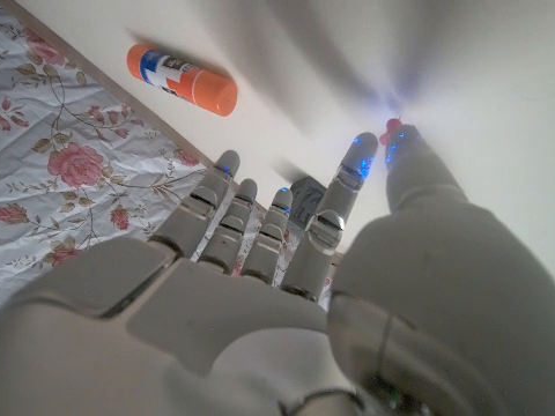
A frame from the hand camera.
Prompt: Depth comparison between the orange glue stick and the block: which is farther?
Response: It's the block.

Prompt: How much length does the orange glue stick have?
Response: Probably 10.3 cm.

